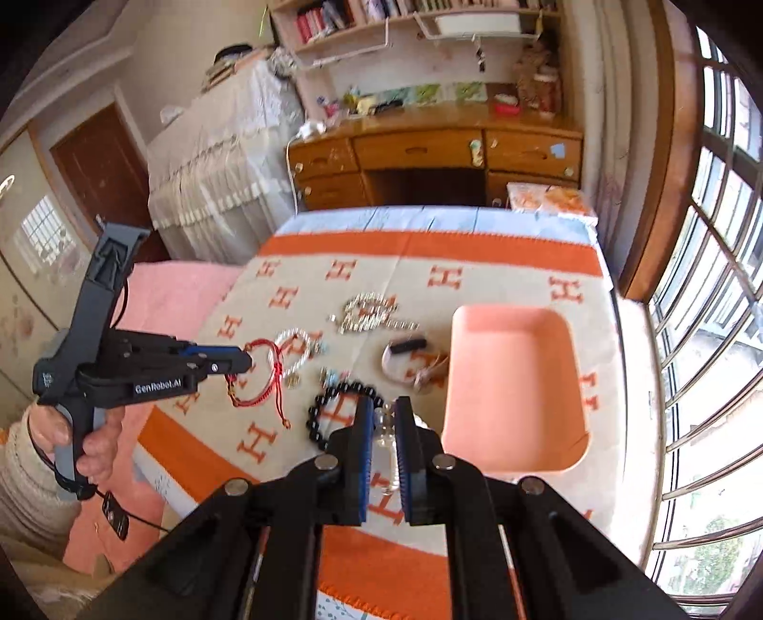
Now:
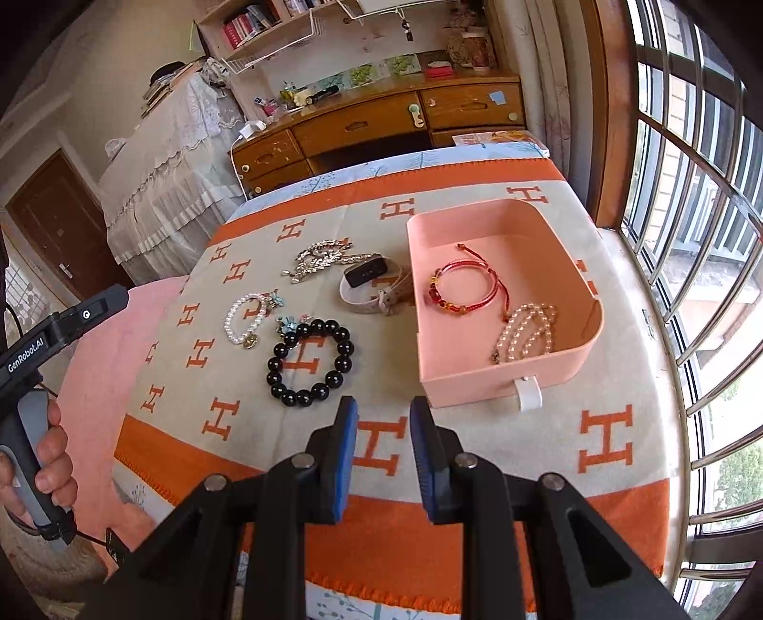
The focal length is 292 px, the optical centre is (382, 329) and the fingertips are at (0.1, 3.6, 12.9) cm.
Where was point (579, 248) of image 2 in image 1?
[596, 360]
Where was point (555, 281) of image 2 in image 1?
[565, 394]
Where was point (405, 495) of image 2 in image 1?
[405, 541]
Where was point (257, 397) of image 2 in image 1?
[294, 434]
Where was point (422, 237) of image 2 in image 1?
[464, 323]
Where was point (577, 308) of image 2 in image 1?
[571, 427]
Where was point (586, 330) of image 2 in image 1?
[574, 448]
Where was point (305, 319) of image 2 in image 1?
[346, 378]
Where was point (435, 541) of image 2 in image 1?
[423, 578]
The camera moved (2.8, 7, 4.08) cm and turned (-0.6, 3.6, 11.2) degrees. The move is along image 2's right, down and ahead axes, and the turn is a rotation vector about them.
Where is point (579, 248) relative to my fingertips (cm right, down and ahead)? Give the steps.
Same point in image 1: (596, 360)
Lens distortion: too large to triangulate
Estimated depth ~ 24.4 cm
Right of the camera ~ 20.4 cm
Down from the camera ~ -8.3 cm
Offset = (right, down, depth) - fingertips = (20.4, -8.3, 24.4) - (0.1, 3.6, 12.9) = (20.3, -11.9, 11.5) cm
Would closing now pinch that exact spot? no
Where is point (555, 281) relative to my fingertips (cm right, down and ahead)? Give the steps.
Same point in image 1: (565, 394)
Lens distortion: too large to triangulate
Estimated depth ~ 21.8 cm
Right of the camera ~ 15.0 cm
Down from the camera ~ -4.1 cm
Offset = (right, down, depth) - fingertips = (15.0, -4.1, 21.8) - (0.1, 3.6, 12.9) = (14.9, -7.7, 8.9) cm
Would closing now pinch that exact spot? no
